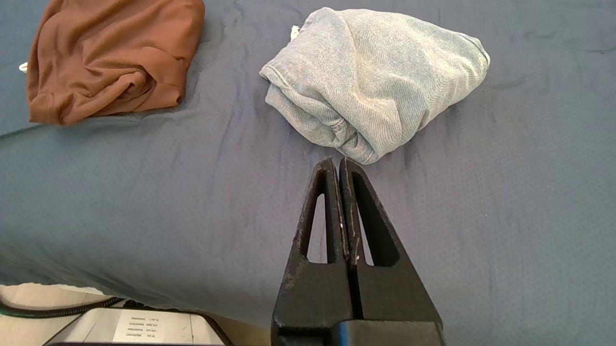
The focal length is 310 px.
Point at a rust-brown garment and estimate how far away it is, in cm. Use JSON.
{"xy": [110, 58], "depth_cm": 40.9}
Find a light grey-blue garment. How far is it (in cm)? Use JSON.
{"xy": [376, 76], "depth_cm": 33.3}
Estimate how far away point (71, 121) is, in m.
0.389
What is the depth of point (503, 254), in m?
0.336
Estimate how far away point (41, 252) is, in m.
0.369
